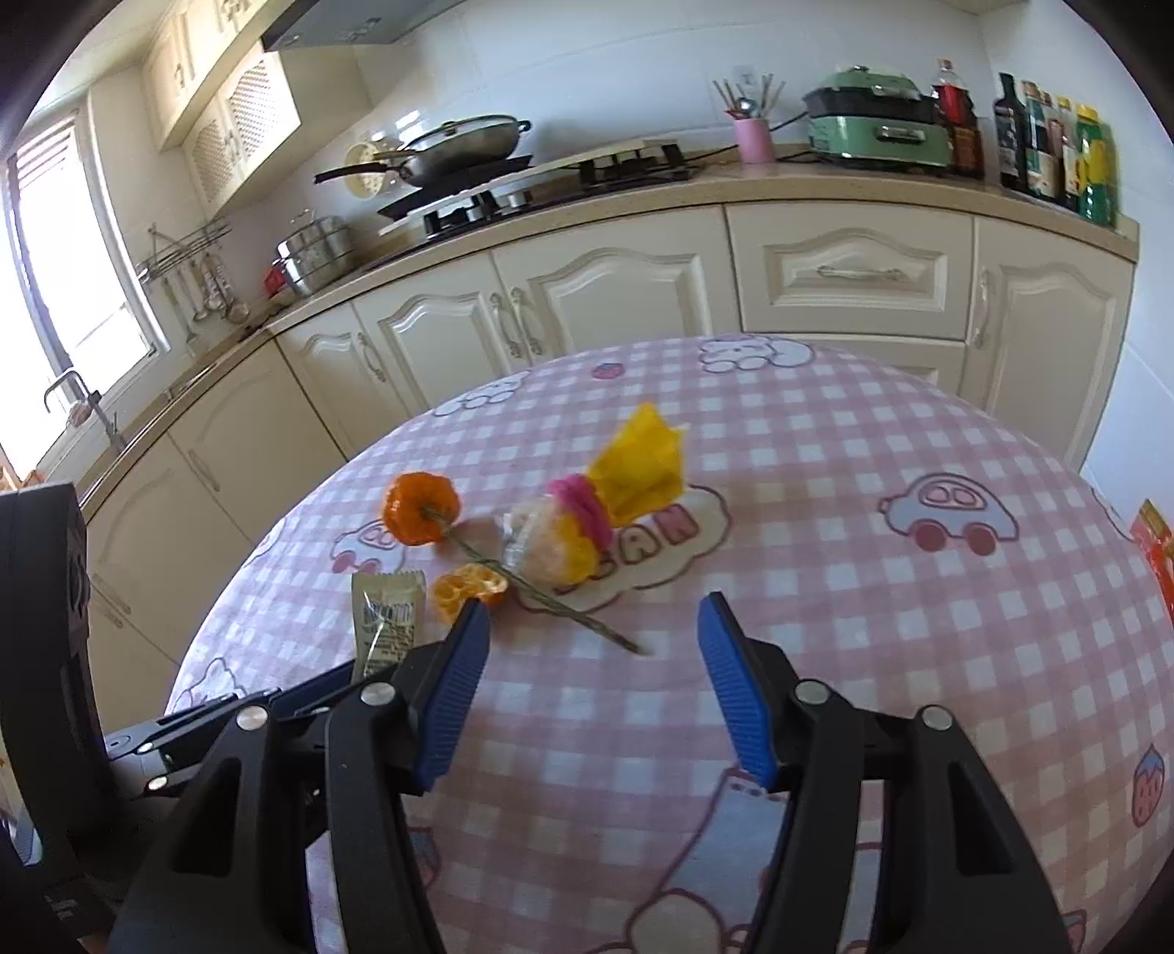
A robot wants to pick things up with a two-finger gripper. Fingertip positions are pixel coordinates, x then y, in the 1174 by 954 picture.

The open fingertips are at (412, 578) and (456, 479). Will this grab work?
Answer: Yes

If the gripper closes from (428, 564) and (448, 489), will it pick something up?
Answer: Yes

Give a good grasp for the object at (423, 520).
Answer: [[386, 560], [477, 489]]

